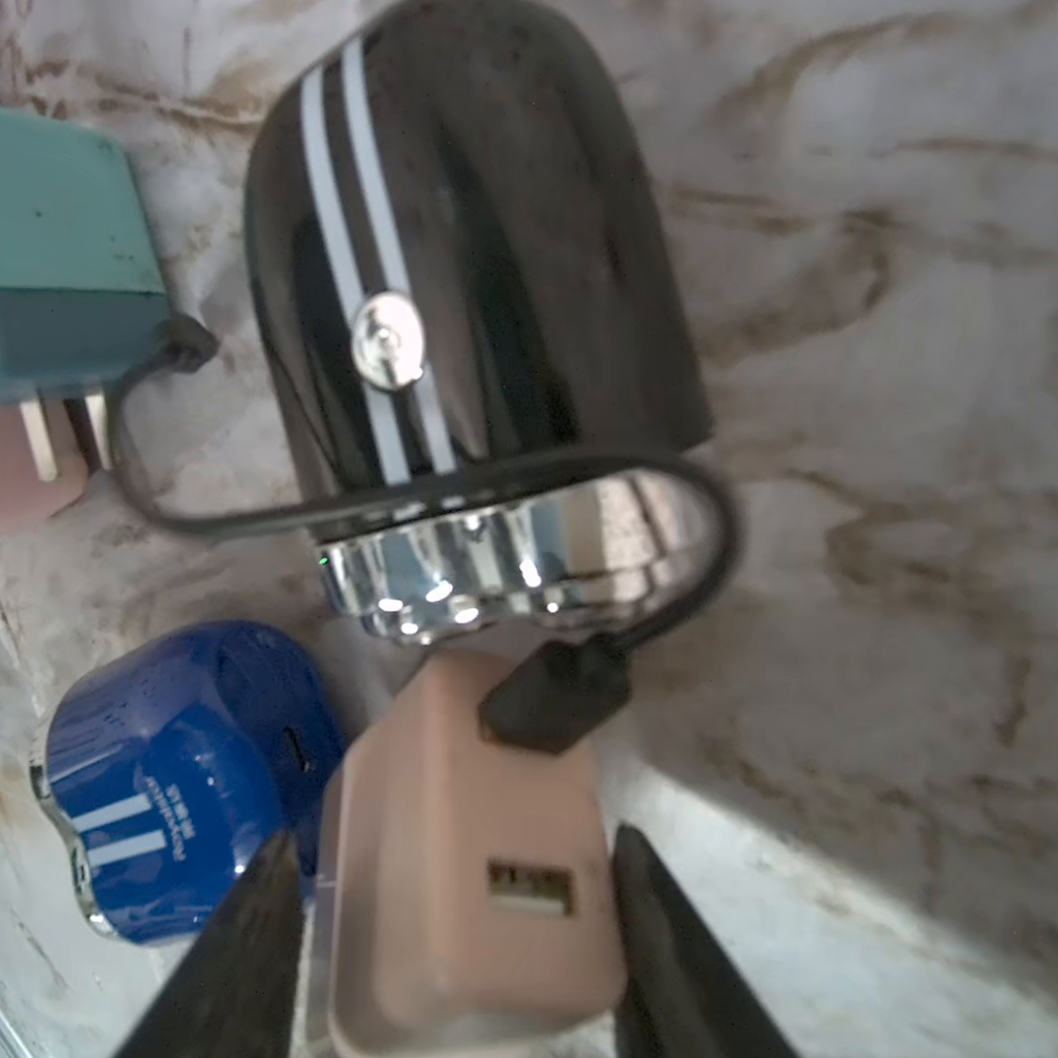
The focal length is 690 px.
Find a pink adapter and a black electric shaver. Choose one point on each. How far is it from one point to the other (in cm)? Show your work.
Pink adapter: pixel (467, 888), depth ≈ 7.3 cm
Black electric shaver: pixel (474, 264), depth ≈ 7.2 cm
Offset in the image plane ≈ 6.1 cm
Depth offset = 7.3 − 7.2 = 0.1 cm
Distance = √(offset in the image plane² + depth offset²) = √(6.1² + 0.1²) = 6.1 cm
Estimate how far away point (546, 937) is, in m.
0.07
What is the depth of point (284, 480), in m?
0.14
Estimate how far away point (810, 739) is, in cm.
9.3
